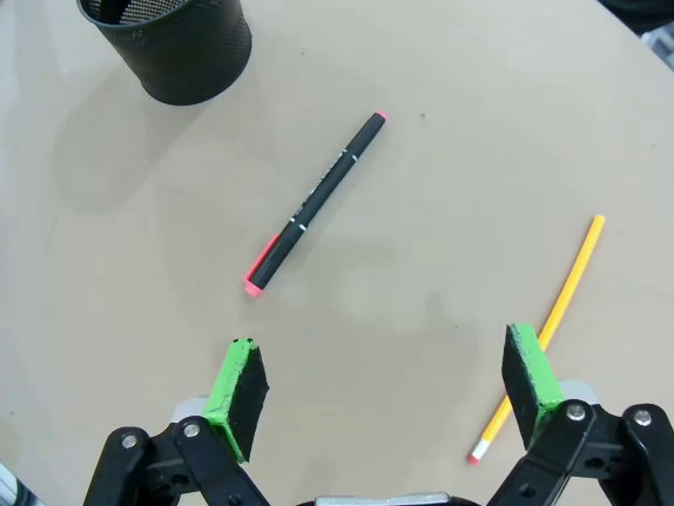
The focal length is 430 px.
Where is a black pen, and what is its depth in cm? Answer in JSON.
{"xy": [280, 245], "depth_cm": 23.6}
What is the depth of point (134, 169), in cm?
23.3
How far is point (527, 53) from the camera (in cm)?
27.7
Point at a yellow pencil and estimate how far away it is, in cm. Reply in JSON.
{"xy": [567, 296], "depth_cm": 25.8}
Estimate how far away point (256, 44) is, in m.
0.251
